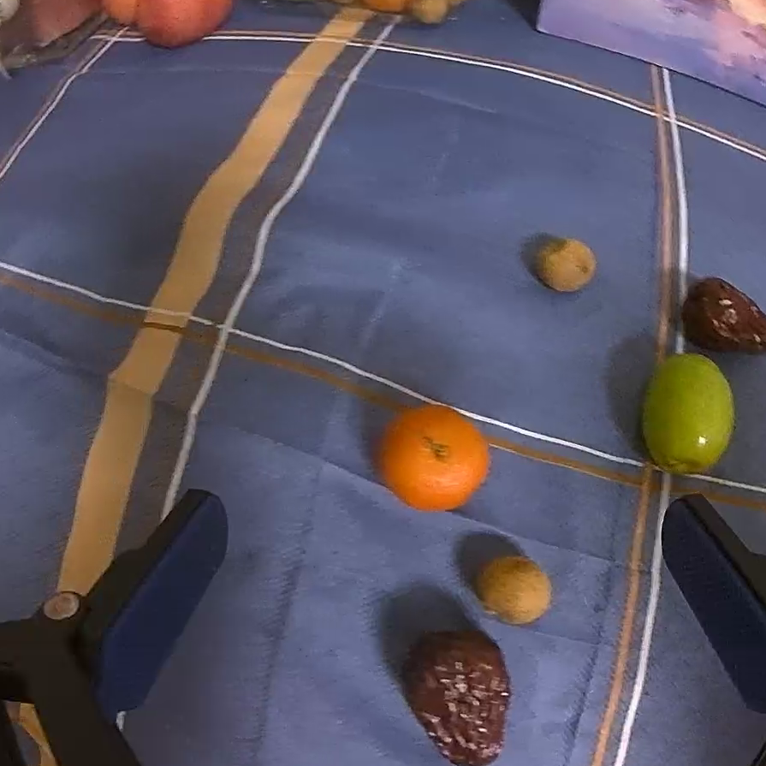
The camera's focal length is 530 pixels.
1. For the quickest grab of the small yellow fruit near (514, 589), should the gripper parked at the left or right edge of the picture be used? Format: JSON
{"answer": "right"}
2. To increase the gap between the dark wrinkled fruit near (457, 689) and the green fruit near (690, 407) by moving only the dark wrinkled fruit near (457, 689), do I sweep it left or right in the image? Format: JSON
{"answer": "left"}
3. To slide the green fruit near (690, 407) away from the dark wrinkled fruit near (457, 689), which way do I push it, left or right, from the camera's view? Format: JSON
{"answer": "right"}
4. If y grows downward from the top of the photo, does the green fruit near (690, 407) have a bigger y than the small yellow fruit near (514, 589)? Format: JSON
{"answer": "no"}
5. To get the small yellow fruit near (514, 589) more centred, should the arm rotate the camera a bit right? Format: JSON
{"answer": "yes"}
